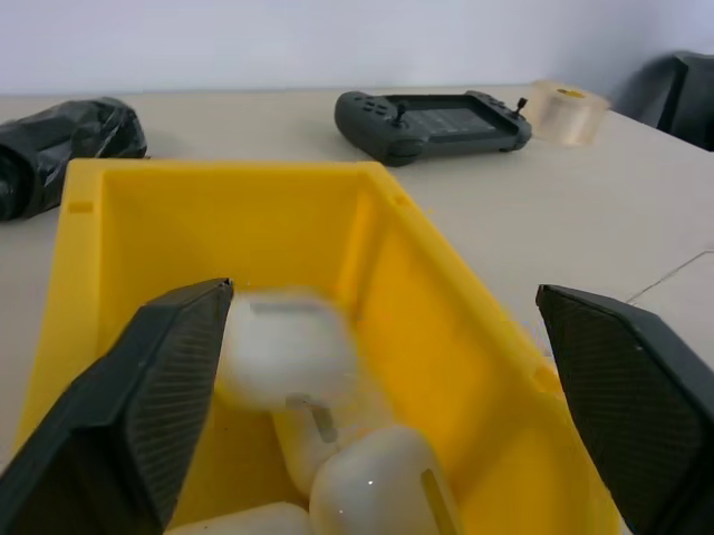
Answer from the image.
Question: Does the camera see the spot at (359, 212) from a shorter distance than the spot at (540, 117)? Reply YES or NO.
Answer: YES

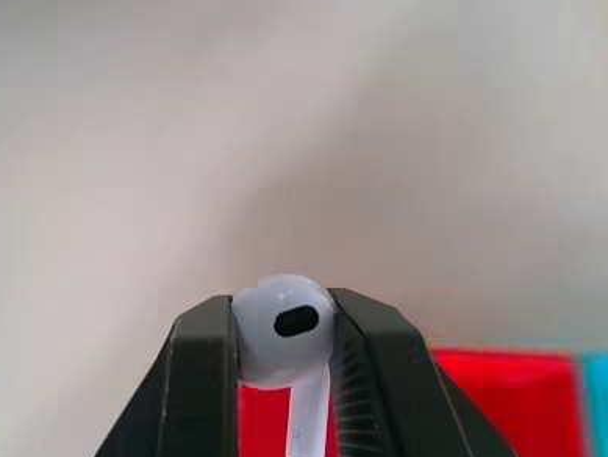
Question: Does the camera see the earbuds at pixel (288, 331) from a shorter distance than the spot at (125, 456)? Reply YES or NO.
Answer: NO

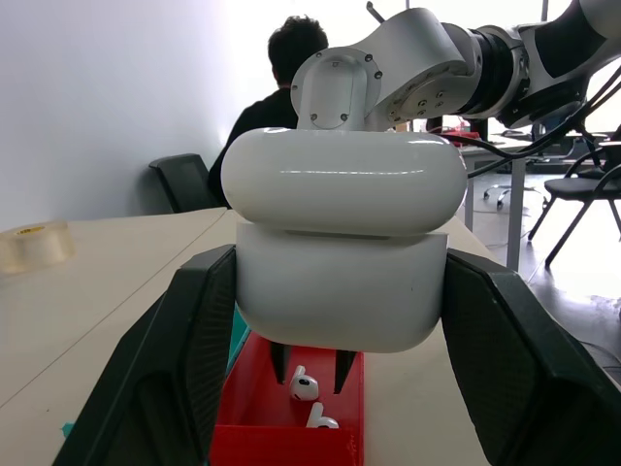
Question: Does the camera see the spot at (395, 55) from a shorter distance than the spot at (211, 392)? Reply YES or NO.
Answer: NO

